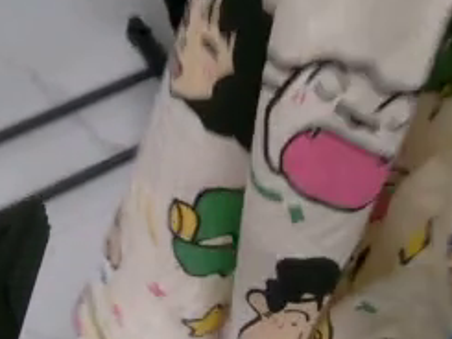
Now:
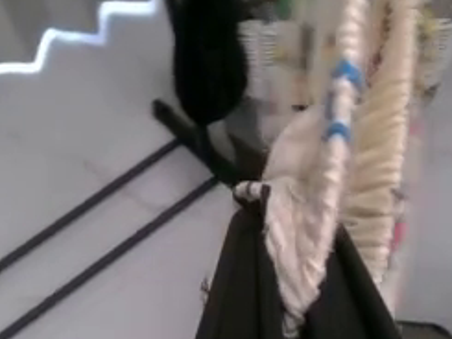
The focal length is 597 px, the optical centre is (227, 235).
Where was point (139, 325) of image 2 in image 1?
[64, 285]
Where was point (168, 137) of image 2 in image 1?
[141, 64]
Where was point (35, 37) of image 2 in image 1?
out of view
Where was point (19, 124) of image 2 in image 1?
out of view
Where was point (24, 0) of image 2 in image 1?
out of view
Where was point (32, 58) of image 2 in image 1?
out of view
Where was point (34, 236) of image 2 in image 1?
out of view
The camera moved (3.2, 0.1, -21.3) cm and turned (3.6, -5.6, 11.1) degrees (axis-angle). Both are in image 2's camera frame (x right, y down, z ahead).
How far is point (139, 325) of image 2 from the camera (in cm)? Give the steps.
Same point in image 1: (64, 285)
Lens distortion: small
Without the rotation = (64, 285) rotated by (-3.6, 5.6, -11.1) degrees = (140, 346)
Parallax in y = 346 − 325 = 21 px
Pixels from centre = 346 − 235 = 111 px
Depth = (focal length × move down − pixels from centre × move ahead) / parallax = (597 × 0.1 − 111 × (-21.3)) / 21 = (59.7 − (-2364.3)) / 21 = 2424 / 21 = 115.4 cm
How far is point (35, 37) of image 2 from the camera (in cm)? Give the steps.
Same point in image 1: out of view, so can't triangulate
Depth ≈ 150.2 cm
